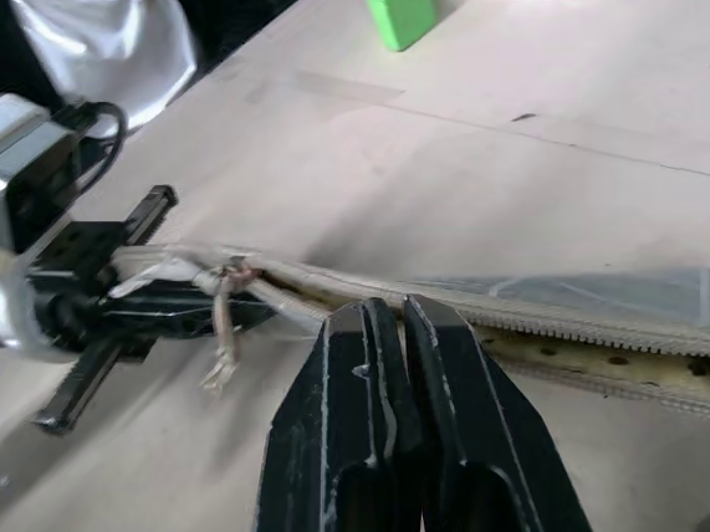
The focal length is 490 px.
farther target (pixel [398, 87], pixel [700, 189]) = pixel [398, 87]
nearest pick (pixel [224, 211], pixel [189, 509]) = pixel [189, 509]
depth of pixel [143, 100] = 802 mm
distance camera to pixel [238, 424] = 231 mm
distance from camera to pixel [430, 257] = 246 mm
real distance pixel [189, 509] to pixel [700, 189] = 258 mm
